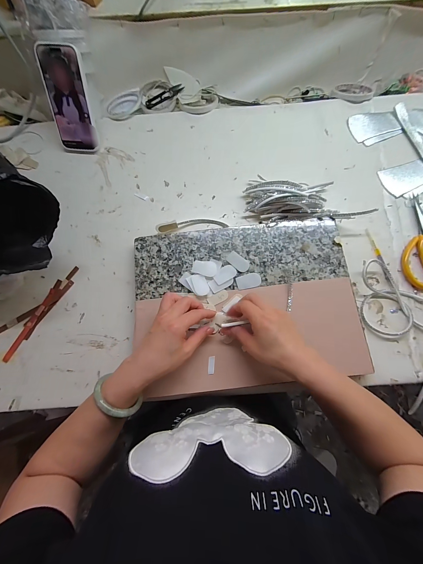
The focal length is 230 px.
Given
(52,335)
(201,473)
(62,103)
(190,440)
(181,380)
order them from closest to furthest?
(201,473) → (190,440) → (181,380) → (52,335) → (62,103)

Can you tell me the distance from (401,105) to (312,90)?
0.652 ft

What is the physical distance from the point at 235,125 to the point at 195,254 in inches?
12.91

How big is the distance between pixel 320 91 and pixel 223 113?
10.11 inches

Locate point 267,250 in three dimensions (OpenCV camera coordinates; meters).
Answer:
(0.102, -0.058, 0.416)

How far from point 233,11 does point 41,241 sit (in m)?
0.592

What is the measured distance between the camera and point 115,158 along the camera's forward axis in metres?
0.501

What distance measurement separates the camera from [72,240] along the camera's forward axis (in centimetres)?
46.0

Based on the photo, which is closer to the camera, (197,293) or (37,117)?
(197,293)

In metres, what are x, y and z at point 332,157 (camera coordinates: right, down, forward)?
(0.258, -0.267, 0.487)

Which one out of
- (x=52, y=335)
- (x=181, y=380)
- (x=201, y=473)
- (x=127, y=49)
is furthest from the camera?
(x=127, y=49)

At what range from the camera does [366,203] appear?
45.7 centimetres

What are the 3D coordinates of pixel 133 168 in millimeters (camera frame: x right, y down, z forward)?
(-169, -248, 496)

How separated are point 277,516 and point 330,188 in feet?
1.681

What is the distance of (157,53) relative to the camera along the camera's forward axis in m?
0.519

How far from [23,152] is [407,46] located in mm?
886

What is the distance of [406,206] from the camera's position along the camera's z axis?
1.486 feet

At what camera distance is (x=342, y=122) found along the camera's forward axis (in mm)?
503

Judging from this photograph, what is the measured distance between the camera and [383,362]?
1.267 feet

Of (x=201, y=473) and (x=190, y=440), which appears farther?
(x=190, y=440)

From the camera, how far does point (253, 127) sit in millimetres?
506

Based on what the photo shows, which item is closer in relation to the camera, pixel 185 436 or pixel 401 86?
pixel 185 436

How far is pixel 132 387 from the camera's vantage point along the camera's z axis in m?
0.293
